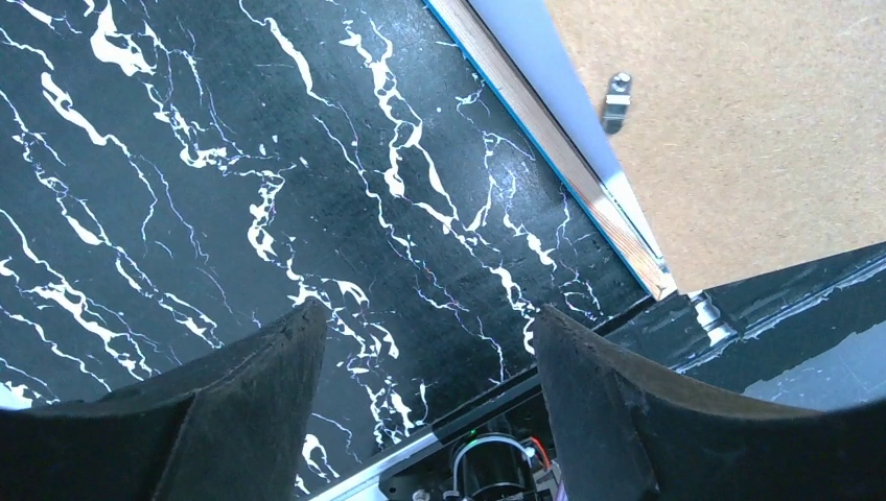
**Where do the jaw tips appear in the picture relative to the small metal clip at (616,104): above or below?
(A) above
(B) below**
B

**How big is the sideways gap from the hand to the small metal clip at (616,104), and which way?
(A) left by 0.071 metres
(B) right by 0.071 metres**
B

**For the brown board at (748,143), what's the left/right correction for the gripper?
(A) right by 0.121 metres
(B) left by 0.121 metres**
A

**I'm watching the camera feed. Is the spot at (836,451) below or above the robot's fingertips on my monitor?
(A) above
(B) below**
B

